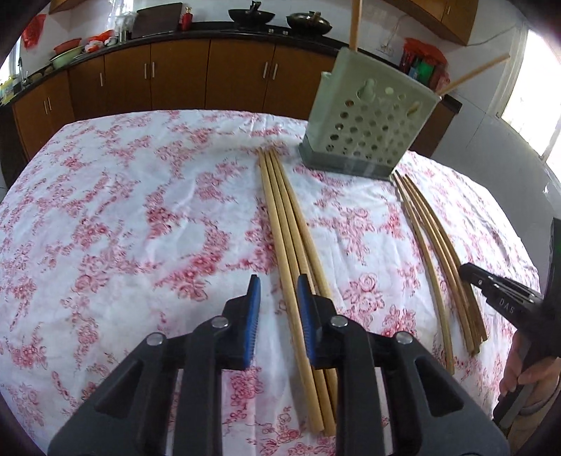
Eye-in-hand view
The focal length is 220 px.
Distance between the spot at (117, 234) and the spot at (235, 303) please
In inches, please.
about 4.8 in
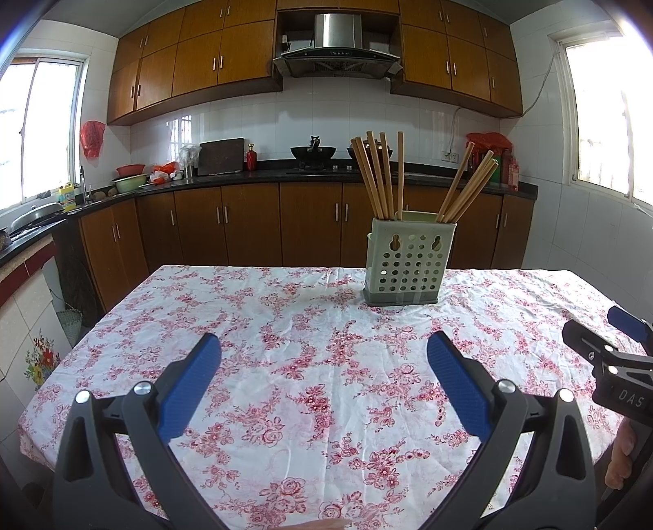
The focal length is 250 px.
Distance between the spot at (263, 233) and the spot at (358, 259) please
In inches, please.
about 24.6 in
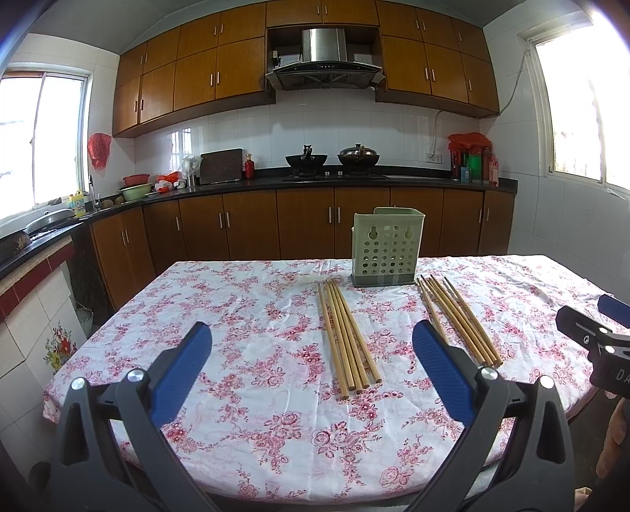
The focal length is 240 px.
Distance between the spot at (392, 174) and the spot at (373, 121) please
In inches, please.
about 20.0 in
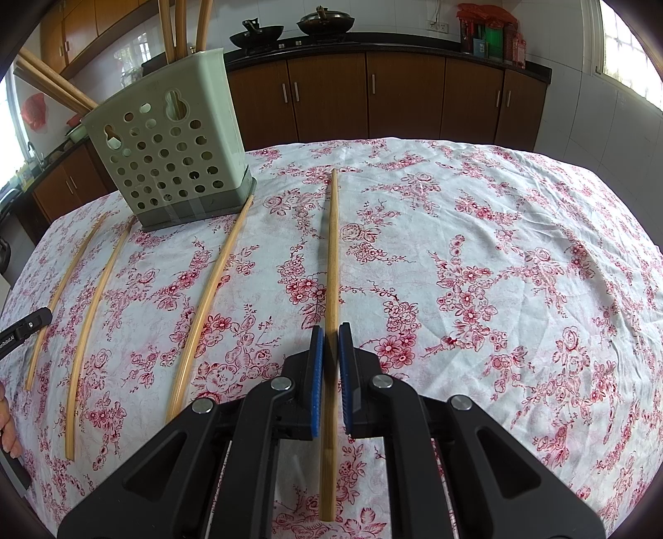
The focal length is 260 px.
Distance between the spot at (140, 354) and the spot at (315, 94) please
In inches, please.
about 51.2 in
